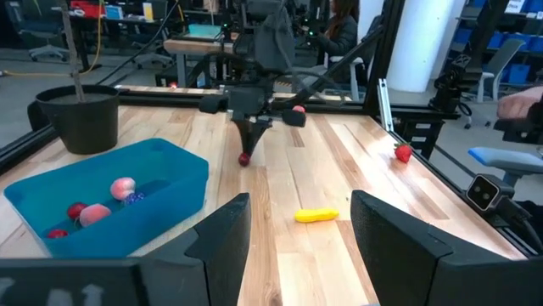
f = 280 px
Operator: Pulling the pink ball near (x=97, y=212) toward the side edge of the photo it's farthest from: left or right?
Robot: right
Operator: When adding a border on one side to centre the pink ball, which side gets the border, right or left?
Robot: left
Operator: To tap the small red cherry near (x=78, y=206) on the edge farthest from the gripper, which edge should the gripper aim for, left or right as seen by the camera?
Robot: left
